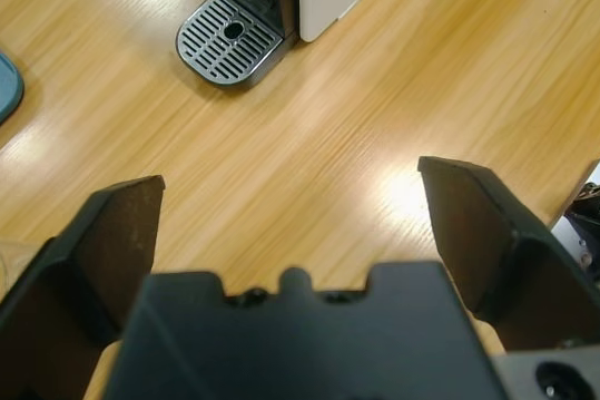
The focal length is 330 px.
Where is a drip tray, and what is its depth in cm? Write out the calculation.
Position in the image: (224, 44)
Endpoints: (190, 16), (262, 73)
Apparent span = √((262 - 190)² + (73 - 16)²) = 92 px
Real span ≈ 8.5 cm
Depth = focal length · real span / apparent span = 330 · 8.5 / 92 = 30.5 cm
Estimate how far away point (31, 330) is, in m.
0.065
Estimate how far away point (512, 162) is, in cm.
29.7
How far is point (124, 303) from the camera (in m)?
0.091
